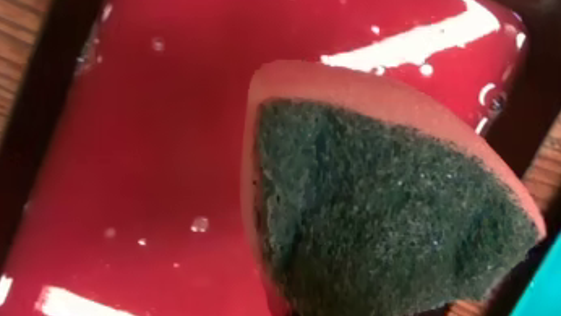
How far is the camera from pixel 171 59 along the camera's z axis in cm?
22.1

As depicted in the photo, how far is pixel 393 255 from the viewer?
0.079 meters

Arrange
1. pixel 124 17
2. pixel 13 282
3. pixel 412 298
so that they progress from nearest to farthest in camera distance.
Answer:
pixel 412 298, pixel 124 17, pixel 13 282

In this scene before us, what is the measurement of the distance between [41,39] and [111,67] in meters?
0.037

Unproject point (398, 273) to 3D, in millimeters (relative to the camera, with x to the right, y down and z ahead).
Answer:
(18, 17, 79)

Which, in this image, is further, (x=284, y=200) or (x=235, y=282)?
(x=235, y=282)

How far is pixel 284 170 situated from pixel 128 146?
0.163 m

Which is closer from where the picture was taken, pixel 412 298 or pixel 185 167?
pixel 412 298

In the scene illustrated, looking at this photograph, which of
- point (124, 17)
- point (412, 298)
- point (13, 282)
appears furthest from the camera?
point (13, 282)

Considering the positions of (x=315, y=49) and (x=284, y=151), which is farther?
(x=315, y=49)

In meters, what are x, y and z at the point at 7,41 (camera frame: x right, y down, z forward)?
(-0.110, -0.047, 0.222)

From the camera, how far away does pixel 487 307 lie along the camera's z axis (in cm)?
26.4

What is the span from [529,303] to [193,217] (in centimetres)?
17.3

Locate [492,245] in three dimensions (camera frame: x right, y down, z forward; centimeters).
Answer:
(3.4, 1.4, 8.3)

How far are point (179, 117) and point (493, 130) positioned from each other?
139 millimetres

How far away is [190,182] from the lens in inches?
9.28

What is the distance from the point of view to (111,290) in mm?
247

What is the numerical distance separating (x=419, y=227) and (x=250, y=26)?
0.157m

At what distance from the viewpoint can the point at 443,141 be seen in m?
0.082

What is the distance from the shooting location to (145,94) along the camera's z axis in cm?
22.4

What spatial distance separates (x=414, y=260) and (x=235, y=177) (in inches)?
6.36

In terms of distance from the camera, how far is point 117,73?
221 mm

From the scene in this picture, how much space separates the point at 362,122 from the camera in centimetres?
8.1
